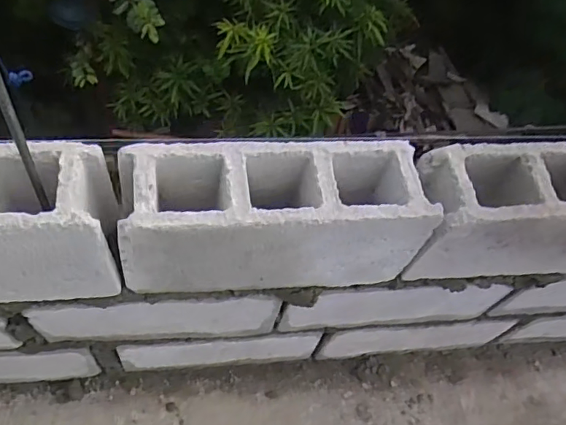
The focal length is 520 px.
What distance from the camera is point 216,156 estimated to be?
0.640 meters

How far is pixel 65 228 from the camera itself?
0.552 m

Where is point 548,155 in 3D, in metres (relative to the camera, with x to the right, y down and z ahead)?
(0.356, -0.074, 0.734)

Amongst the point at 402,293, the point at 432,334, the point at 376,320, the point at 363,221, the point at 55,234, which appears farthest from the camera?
the point at 432,334

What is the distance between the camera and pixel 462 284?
83.0cm

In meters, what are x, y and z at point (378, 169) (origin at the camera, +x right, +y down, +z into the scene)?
(0.125, -0.055, 0.702)

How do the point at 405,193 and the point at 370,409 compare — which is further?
the point at 370,409

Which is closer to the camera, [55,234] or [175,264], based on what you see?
[55,234]

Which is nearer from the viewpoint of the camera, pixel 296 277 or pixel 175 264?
pixel 175 264

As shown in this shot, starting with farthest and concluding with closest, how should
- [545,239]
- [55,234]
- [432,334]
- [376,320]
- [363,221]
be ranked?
[432,334] → [376,320] → [545,239] → [363,221] → [55,234]

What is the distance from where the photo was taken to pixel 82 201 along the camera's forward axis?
583 mm

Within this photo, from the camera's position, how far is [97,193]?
0.648 m

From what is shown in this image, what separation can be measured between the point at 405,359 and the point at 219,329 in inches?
19.63

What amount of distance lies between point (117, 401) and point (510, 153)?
0.857 m

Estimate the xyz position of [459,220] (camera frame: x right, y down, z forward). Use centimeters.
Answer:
(21.9, 1.2, 66.6)

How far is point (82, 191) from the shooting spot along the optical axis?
58.8 centimetres

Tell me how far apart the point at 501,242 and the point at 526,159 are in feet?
0.371

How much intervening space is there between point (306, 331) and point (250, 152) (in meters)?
0.437

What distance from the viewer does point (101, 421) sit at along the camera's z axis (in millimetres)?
1007

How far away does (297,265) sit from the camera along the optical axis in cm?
70.8

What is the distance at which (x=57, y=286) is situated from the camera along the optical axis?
2.179 feet

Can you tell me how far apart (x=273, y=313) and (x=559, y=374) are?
0.763 metres

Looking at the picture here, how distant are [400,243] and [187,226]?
28.3 centimetres
